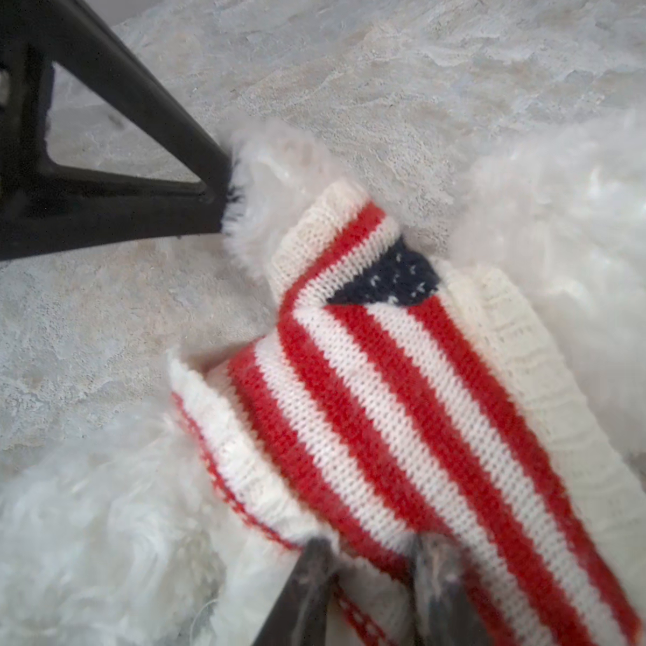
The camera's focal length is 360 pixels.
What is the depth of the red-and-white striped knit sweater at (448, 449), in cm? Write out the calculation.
True size ≈ 7.2 cm
Opposite edges: (343, 553), (555, 346)
Size in the image = √((555 − 343)² + (553 − 346)²) = 296 px
Distance = focal length × true size / size in the image = 360 × 7.2 / 296 = 8.8 cm
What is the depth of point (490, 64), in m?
0.28
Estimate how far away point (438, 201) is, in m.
0.23
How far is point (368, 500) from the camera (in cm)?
8.9
